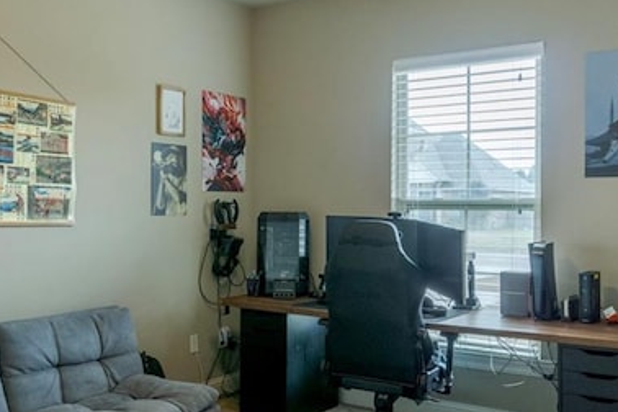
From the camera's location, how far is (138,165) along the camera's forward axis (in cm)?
415

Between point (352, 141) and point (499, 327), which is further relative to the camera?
point (352, 141)

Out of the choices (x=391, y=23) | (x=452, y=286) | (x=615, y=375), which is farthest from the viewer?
(x=391, y=23)

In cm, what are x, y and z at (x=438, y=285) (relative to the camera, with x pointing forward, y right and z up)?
(390, 72, -45)

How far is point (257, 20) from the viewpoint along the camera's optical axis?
203 inches

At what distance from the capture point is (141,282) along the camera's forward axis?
13.7 feet

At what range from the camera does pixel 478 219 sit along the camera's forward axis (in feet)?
14.1

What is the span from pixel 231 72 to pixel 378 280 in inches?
87.1

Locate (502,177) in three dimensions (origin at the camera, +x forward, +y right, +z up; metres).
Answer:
(4.23, 1.16, 0.17)

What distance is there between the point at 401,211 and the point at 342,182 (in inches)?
18.7

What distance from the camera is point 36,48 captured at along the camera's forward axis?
11.5 ft

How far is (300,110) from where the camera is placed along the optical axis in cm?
496

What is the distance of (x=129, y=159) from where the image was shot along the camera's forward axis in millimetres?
4092

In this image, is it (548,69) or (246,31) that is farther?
(246,31)

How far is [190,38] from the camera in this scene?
4.59 meters

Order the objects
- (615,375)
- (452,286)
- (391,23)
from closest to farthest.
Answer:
(615,375) < (452,286) < (391,23)

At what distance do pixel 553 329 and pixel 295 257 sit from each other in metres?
1.75

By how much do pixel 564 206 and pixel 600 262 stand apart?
358 millimetres

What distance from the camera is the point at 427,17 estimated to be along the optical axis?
4.47 m

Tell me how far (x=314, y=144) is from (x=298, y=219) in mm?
591

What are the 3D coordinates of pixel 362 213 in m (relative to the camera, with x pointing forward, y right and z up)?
(4.69, 0.35, -0.05)

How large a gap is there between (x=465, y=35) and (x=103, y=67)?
224 cm

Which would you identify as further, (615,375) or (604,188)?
(604,188)
